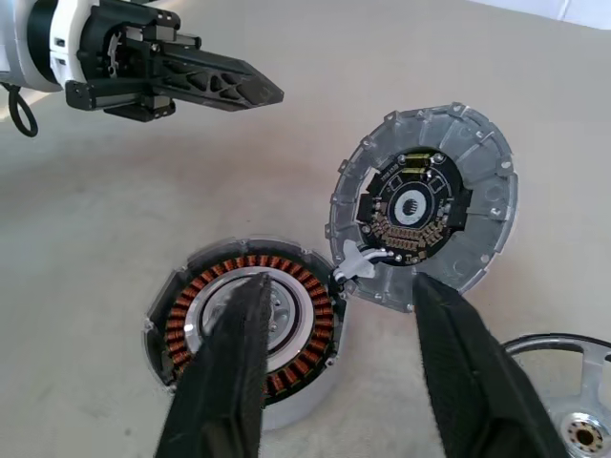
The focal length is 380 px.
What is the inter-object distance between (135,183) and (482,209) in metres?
0.257

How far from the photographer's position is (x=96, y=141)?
349 millimetres

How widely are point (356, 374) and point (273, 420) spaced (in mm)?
47

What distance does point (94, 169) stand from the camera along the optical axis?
1.037 ft

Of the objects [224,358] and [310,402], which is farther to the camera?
[310,402]

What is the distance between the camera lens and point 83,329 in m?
0.200

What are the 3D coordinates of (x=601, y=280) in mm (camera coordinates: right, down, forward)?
(174, 29, 214)

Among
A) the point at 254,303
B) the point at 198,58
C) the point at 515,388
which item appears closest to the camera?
the point at 515,388

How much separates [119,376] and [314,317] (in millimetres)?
98

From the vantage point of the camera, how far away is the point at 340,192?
0.642ft

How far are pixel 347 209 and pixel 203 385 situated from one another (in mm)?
138

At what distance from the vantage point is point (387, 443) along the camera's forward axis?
157mm

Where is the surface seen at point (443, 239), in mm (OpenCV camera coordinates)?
(59, 4, 153)

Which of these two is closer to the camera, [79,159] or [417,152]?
[417,152]

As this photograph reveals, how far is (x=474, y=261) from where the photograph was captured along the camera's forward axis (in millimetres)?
137

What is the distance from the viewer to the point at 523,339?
0.542 feet

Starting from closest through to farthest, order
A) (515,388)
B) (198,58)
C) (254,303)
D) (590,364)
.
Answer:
(515,388)
(254,303)
(590,364)
(198,58)

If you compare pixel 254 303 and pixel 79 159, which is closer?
pixel 254 303

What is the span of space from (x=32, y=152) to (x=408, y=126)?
1.102ft

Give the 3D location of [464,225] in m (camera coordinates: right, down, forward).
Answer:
(0.064, -0.001, 0.147)

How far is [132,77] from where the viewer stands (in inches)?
7.93

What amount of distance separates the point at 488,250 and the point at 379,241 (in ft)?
0.172

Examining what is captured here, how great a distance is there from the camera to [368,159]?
0.189 m
